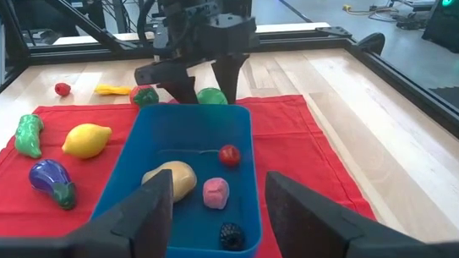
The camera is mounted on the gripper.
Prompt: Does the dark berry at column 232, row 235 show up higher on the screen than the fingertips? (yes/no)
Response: No.

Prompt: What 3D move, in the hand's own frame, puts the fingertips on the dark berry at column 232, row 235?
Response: Right 0.9 in, then down 4.2 in, then forward 4.1 in.

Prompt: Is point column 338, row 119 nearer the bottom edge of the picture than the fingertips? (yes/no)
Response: No.

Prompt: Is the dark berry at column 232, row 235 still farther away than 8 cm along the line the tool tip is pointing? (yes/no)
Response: Yes.

